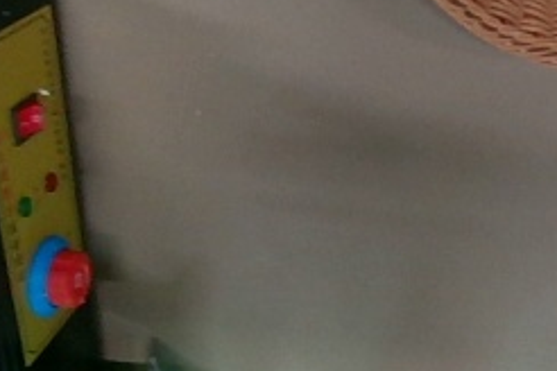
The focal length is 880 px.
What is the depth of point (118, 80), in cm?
61.2
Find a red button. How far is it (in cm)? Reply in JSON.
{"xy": [71, 274], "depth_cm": 62.1}
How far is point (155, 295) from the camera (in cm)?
70.1
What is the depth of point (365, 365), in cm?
70.5
